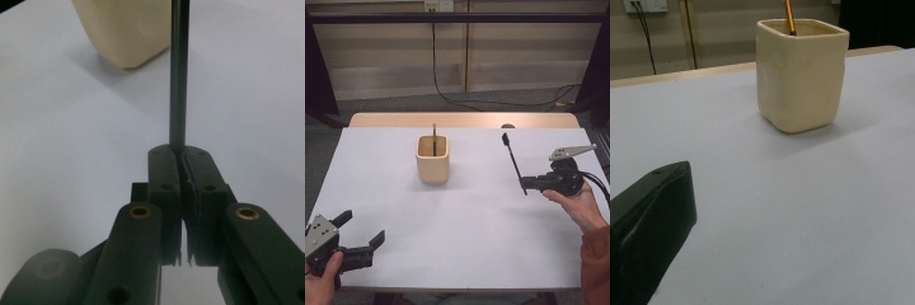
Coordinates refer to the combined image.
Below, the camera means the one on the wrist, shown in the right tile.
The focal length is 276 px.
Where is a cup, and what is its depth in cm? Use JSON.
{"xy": [802, 71], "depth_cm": 27.2}
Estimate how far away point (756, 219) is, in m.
0.217
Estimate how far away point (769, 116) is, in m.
0.326
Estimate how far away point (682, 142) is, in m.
0.295
